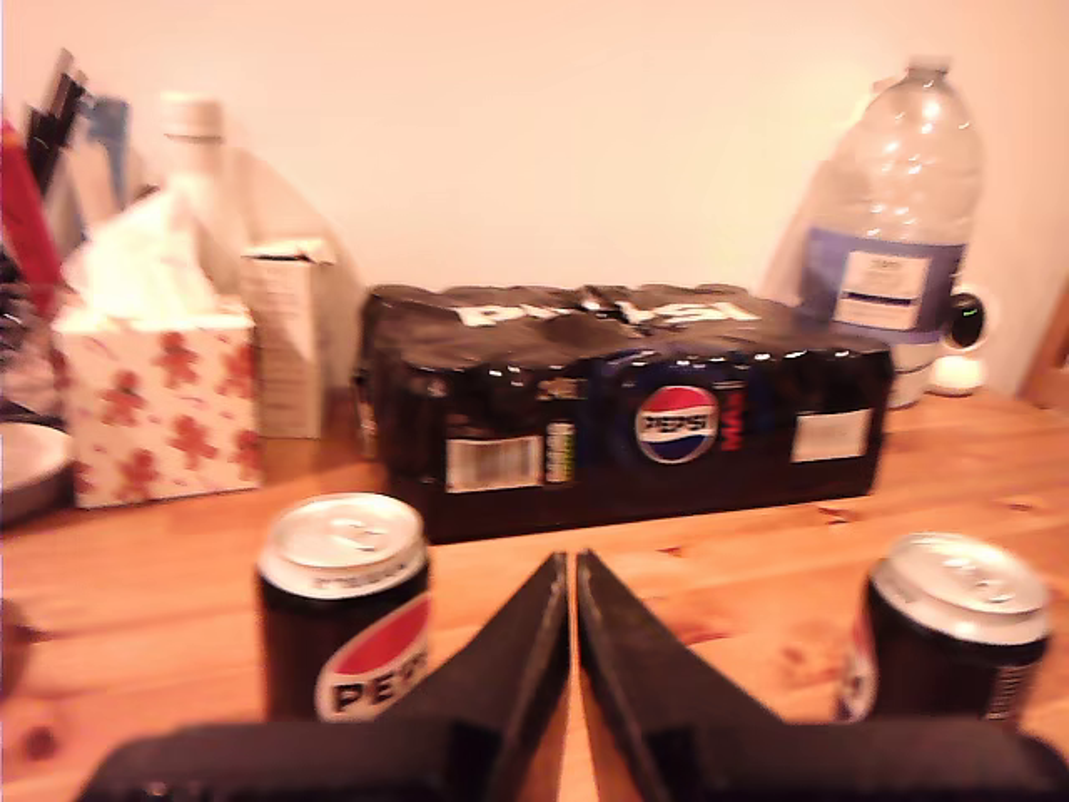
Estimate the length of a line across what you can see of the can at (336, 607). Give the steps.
Actual size: about 6.0 cm
Edges: (261, 607), (428, 607)
Size in pixels = 428 - 261 = 167 px
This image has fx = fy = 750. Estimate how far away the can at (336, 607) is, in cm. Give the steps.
Depth = focal length * actual size / size in pixels = 750 * 6.0 / 167 = 26.9 cm
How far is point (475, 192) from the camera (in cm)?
71.3
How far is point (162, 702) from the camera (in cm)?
35.3
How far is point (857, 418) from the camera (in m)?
0.58
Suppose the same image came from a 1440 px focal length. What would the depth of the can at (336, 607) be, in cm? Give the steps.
Depth = focal length * actual size / size in pixels = 1440 * 6.0 / 167 = 51.7 cm
